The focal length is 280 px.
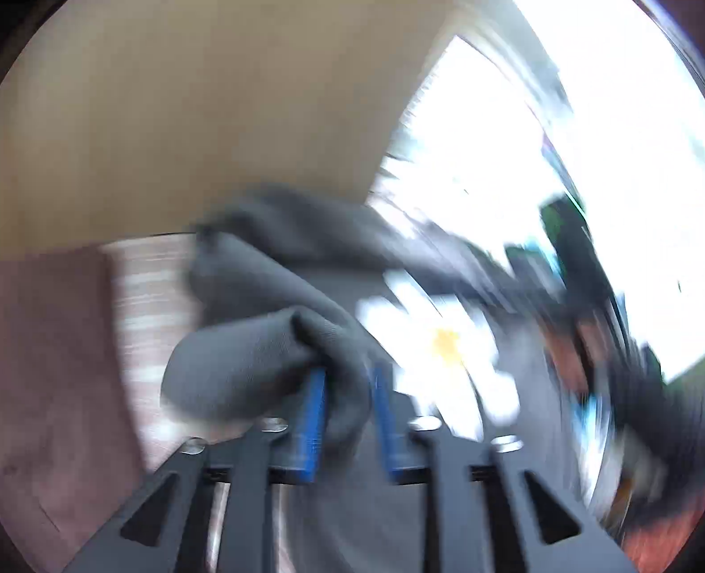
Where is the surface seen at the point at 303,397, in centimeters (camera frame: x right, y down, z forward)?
(-1.7, 3.9, 8.9)

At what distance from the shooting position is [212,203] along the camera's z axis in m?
0.23

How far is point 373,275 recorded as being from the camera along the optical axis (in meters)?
0.28

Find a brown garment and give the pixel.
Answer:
[46,375]

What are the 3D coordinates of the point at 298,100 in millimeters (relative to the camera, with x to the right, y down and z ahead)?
(-45, -158, 191)

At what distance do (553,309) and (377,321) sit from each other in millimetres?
156

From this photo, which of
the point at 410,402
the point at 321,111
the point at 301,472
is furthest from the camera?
the point at 321,111

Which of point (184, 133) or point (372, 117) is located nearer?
point (184, 133)

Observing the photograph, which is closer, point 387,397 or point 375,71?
point 387,397

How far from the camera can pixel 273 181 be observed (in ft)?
0.79

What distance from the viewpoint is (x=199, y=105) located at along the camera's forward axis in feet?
0.51

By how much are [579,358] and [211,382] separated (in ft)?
0.81

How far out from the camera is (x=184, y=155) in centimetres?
18.1

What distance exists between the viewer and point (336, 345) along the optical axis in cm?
11.0

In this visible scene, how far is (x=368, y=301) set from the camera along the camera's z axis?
26.1 centimetres

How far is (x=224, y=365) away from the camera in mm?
104

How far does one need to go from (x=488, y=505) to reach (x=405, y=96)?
305 millimetres

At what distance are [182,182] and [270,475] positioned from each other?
0.24 m
